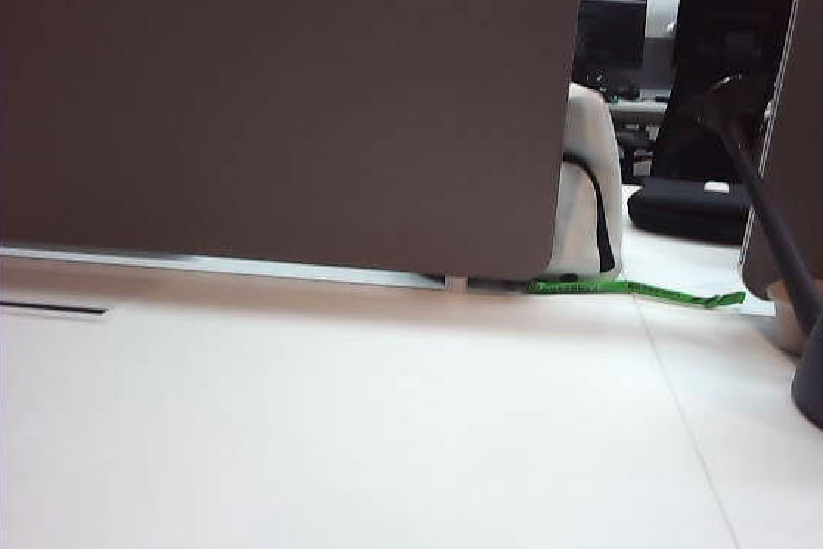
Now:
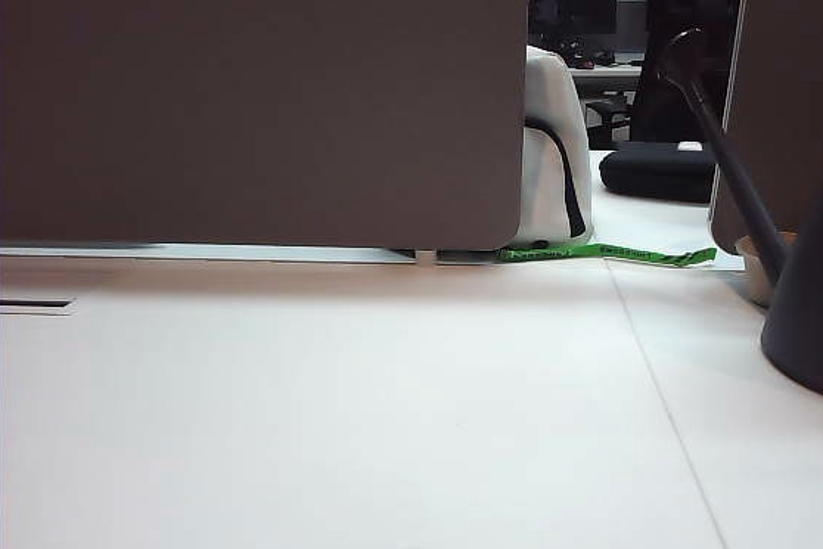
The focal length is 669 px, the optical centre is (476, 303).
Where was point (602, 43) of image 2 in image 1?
[627, 78]
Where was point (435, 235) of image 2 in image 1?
[467, 263]
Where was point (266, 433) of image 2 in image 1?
[300, 452]
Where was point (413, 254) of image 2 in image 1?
[444, 281]
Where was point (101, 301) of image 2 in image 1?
[137, 310]
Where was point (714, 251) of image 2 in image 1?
[743, 295]
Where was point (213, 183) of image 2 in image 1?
[253, 200]
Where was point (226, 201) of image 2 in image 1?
[264, 218]
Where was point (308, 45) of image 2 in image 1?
[357, 72]
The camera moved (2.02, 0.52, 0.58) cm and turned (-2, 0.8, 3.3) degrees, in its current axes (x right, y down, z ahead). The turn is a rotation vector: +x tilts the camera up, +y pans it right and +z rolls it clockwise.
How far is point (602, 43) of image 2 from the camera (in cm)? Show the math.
In image 1: (627, 78)
Lens distortion: small
With the camera's turn undone = (627, 78) rotated by (2, -0.8, -3.3) degrees = (605, 44)
Parallax in x = 605 − 602 = 3 px, too small to triangulate
Estimated depth ≈ 384.4 cm
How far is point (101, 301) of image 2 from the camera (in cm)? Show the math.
In image 1: (137, 310)
Lens distortion: small
With the camera's turn undone = (137, 310) rotated by (2, -0.8, -3.3) degrees = (126, 307)
Parallax in x = 126 − 101 = 25 px
Pixels from centre = 126 − 476 = -350 px
Depth = (focal length × move right − pixels from centre × move ahead) ÷ parallax = (669 × 2.02 − (-350) × 0.58) ÷ 25 = (1351.38 − (-203)) ÷ 25 = 1554.38 ÷ 25 = 62.2 cm
